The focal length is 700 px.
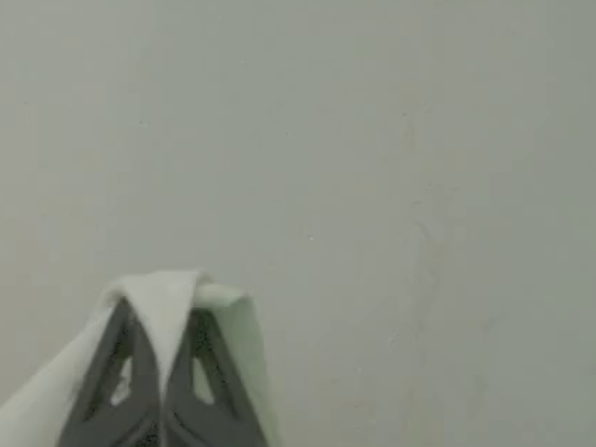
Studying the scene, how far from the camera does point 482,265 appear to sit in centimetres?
31.8

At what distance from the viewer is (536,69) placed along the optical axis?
1.021 ft

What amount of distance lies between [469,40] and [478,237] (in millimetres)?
82

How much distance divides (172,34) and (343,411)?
6.91 inches

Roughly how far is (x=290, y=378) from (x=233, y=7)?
0.513 ft

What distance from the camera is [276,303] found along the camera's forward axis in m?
0.299

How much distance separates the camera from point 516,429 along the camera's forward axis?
13.16 inches

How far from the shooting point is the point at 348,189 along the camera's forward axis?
29.9 cm

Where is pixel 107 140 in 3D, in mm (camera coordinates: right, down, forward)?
(-76, -33, 271)

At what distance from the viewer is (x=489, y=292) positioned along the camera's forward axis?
1.051 feet

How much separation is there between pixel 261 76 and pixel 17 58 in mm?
97

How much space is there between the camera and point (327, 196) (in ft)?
0.974

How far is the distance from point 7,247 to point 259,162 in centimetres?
10.8

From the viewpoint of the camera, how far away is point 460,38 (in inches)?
11.86

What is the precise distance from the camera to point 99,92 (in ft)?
0.879

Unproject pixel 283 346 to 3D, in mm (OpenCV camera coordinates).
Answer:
(-7, 52, 302)

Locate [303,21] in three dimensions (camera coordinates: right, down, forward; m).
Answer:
(0.001, -0.080, 0.285)
